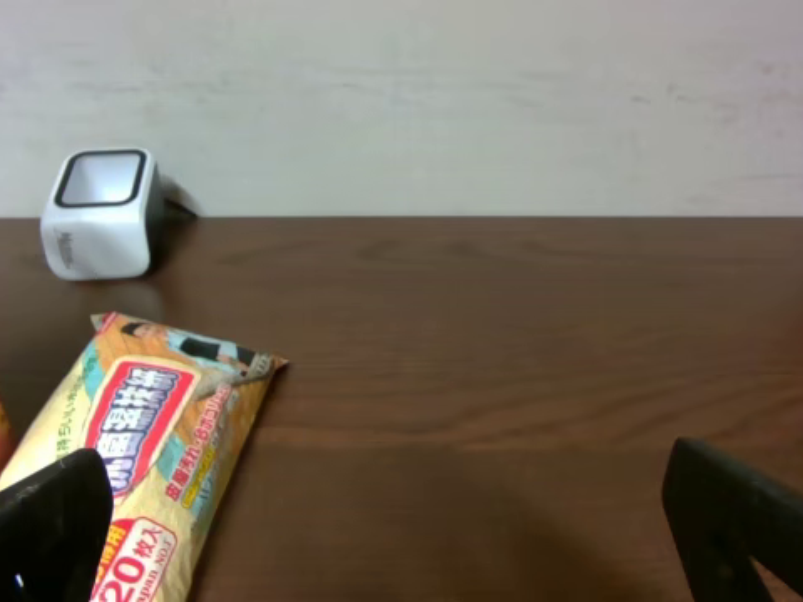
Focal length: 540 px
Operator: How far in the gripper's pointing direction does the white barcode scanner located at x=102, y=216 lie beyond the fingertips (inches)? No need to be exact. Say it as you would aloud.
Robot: Fifteen inches
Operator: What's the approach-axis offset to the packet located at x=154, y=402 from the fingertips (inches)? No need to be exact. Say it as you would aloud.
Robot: Six inches
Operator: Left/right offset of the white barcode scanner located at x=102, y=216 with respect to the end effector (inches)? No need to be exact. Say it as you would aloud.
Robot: Nine inches left
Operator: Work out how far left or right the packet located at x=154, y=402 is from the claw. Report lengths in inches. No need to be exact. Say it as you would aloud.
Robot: Four inches left
